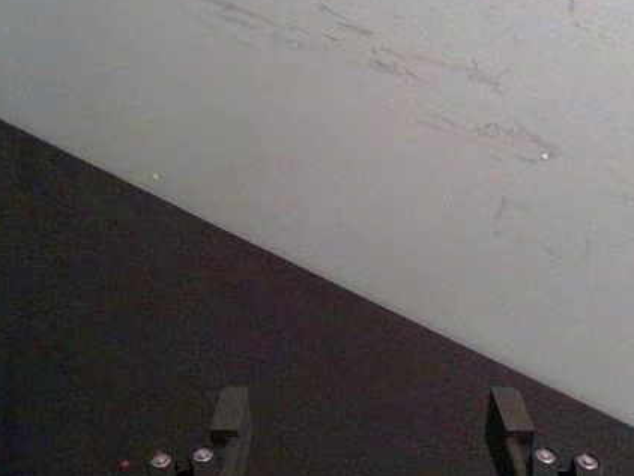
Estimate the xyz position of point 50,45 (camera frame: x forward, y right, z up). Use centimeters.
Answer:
(46.4, -20.8, 15.0)

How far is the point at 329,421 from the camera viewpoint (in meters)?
0.338

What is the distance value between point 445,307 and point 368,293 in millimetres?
59

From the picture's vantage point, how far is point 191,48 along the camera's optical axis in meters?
0.427

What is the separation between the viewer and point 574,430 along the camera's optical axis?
39.0 cm

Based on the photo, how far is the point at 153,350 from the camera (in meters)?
0.342

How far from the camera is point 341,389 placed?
360 millimetres

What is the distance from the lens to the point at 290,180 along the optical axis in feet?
1.454

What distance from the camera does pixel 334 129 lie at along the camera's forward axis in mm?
417

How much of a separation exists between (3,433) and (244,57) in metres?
0.274

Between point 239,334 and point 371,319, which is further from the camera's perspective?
point 371,319

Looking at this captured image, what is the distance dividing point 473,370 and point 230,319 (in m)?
0.171

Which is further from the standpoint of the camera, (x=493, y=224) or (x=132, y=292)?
(x=493, y=224)

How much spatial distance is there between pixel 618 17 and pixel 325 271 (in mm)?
264

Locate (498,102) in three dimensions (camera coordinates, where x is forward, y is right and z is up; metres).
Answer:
(0.374, 0.117, 0.087)

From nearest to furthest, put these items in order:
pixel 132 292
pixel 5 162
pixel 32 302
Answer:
pixel 32 302 < pixel 132 292 < pixel 5 162

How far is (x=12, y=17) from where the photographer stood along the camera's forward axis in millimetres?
464

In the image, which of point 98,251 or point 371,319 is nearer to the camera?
point 98,251

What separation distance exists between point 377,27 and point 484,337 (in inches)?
9.35

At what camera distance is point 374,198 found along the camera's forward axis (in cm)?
42.8

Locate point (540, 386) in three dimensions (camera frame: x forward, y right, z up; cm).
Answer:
(41.4, 15.8, -10.5)

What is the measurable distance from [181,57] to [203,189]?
102 millimetres

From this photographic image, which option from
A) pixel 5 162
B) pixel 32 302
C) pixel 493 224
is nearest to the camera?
pixel 32 302
